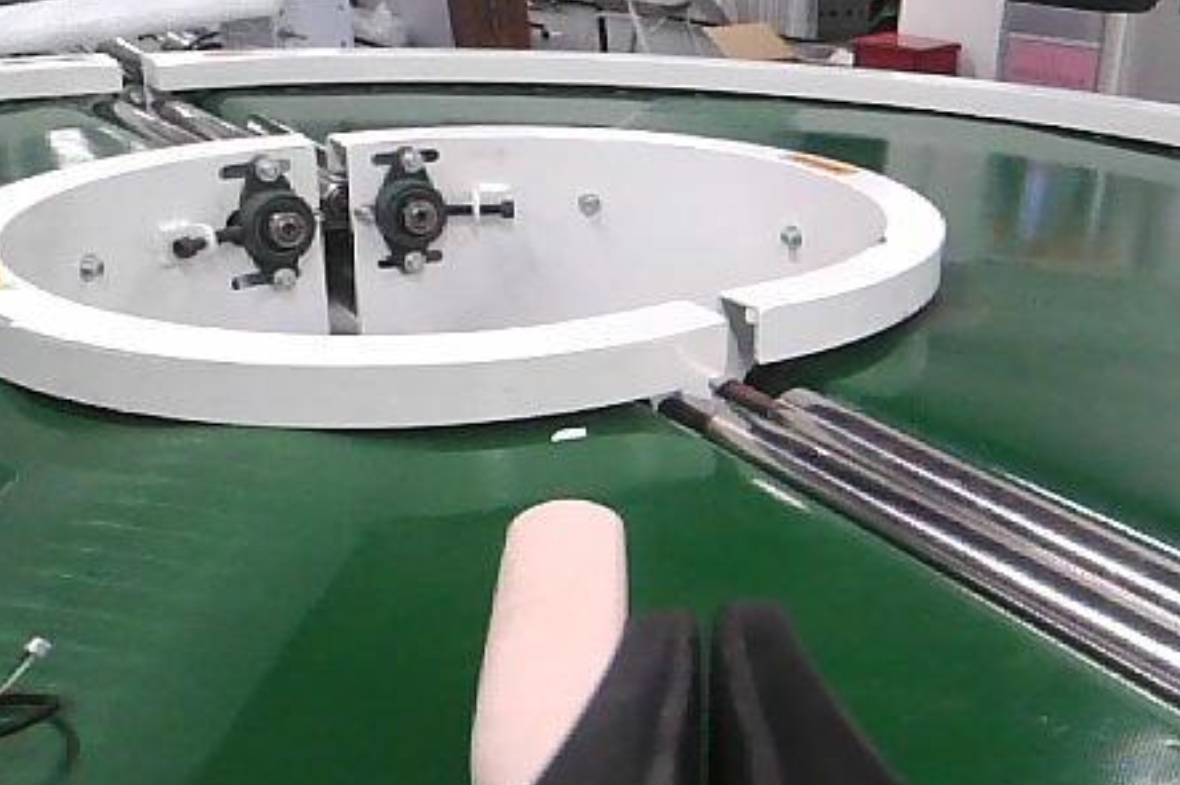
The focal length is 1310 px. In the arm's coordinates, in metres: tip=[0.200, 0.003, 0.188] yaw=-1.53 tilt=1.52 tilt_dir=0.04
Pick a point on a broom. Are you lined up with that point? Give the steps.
Broom: at (550, 631)
Where the gripper would land if it went straight down: (699, 702)
Offset right in the image ≈ -0.032 m
Offset up in the image ≈ 0.203 m
Image right, in the arm's axes = (cos(yaw), sin(yaw)) = (cos(-1.53), sin(-1.53)) = (0.041, -0.999)
Image up, in the arm's axes = (-sin(yaw), cos(yaw)) = (0.999, 0.041)
Move = offset right * image right + offset up * image up = -0.032 * (0.041, -0.999) + 0.203 * (0.999, 0.041) = (0.201, 0.040) m
Target = tip + move = (0.200, 0.003) + (0.201, 0.040) = (0.401, 0.043) m
Length of the move = sqrt(0.201^2 + 0.040^2) = 0.205 m
Lined up (within 0.02 m)? 0.205 >= 0.02, so no
